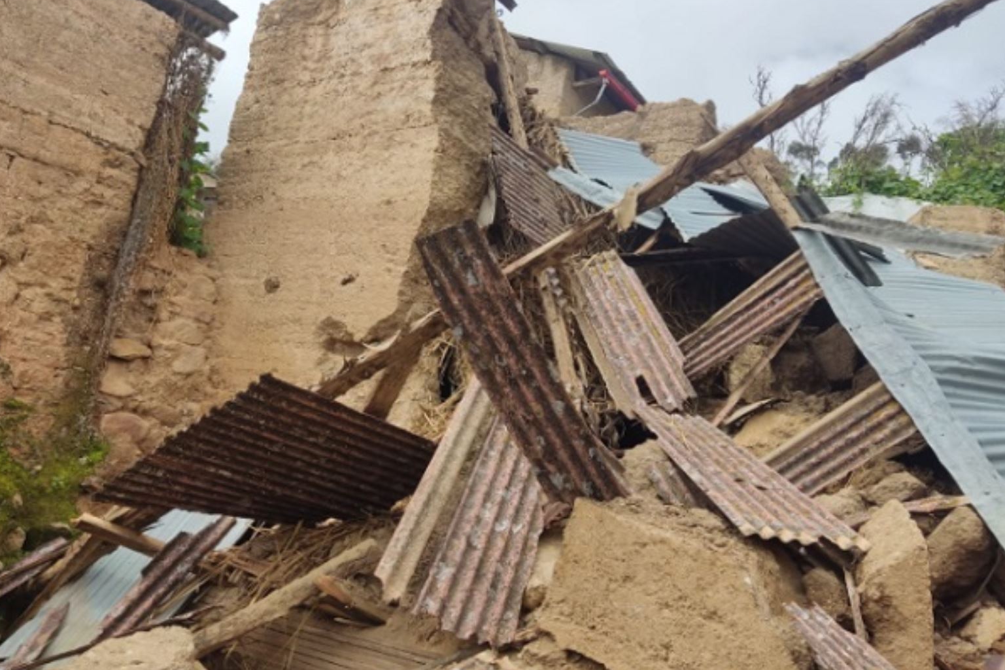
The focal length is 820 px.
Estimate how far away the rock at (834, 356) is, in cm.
492.2
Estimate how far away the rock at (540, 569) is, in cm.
341.6
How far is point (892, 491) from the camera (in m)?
3.70
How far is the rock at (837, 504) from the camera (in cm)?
367.4
